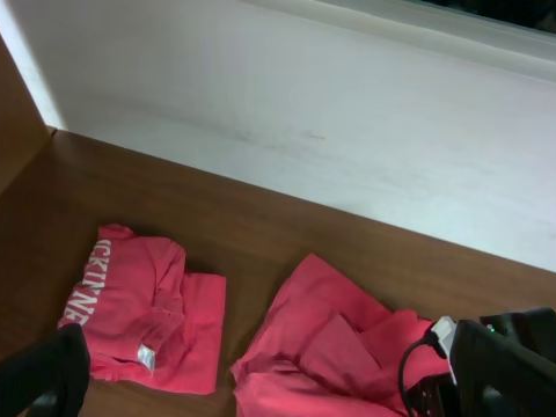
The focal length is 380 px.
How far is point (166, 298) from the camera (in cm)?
56.2
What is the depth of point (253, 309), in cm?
61.7
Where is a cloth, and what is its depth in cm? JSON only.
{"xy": [145, 306], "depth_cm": 55.5}
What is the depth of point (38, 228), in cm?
65.3
